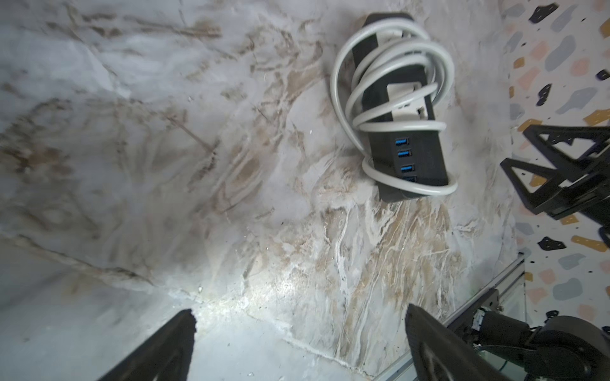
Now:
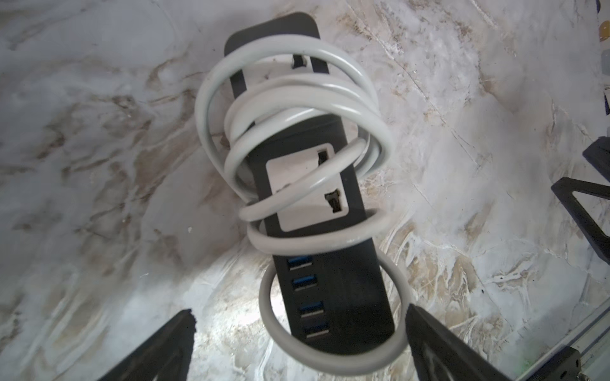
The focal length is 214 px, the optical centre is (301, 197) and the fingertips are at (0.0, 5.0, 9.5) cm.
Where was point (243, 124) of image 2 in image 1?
[386, 59]
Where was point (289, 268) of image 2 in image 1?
[396, 145]
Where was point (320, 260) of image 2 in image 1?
[413, 142]
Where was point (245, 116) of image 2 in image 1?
[389, 55]
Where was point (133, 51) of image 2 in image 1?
[294, 7]
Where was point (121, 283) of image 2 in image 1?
[272, 154]
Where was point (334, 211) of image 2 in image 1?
[420, 117]
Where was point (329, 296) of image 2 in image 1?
[417, 162]
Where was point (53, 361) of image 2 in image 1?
[229, 195]
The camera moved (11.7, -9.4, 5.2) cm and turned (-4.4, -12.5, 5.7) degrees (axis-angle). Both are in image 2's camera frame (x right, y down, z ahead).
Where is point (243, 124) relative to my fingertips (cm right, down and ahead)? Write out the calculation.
Match in image 1: (386, 59)
Lens distortion: small
Without the rotation = (386, 59) rotated by (4.4, 12.5, -5.7) degrees = (435, 4)
Shift in x = 435 − 243 = 192 px
Pixels from centre = 435 − 301 = 134 px
Depth = (focal length × move right − pixels from centre × move ahead) / shift = (214 × 11.7 − 134 × 5.2) / 192 = (2503.8 − 696.8) / 192 = 1807 / 192 = 9.4 cm
Right of the camera ≈ -2.6 cm
Down from the camera ≈ -3.0 cm
From the fingertips = (right, down, depth) − fingertips = (-2.6, -3.0, 9.4) − (0.0, 5.0, 9.5) = (-2.6, -8.0, -0.1) cm
If I closed now, would that point be between the fingertips? no
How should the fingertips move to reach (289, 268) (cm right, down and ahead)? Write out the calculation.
Match in image 1: (396, 145)
Lens distortion: small
Without the rotation = (396, 145) rotated by (4.4, 12.5, -5.7) degrees = (455, 105)
Shift in x = 455 − 289 = 166 px
Pixels from centre = 455 − 301 = 154 px
Depth = (focal length × move right − pixels from centre × move ahead) / shift = (214 × 11.7 − 154 × 5.2) / 166 = (2503.8 − 800.8) / 166 = 1703 / 166 = 10.3 cm
Right of the camera ≈ -0.6 cm
Down from the camera ≈ 3.1 cm
From the fingertips = (right, down, depth) − fingertips = (-0.6, 3.1, 10.3) − (0.0, 5.0, 9.5) = (-0.6, -1.9, 0.8) cm
If I closed now, would that point be between the fingertips? maybe
